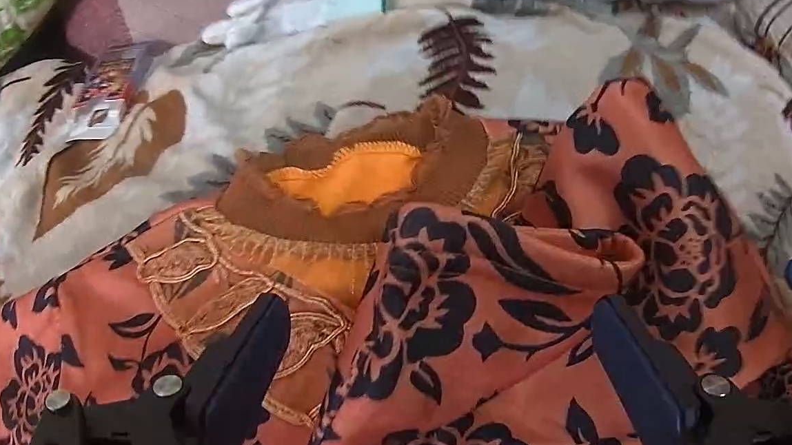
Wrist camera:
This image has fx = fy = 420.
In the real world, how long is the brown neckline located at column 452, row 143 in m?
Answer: 0.159
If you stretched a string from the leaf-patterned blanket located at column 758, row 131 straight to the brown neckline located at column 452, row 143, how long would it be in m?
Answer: 0.311
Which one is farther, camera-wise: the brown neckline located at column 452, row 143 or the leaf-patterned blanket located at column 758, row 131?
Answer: leaf-patterned blanket
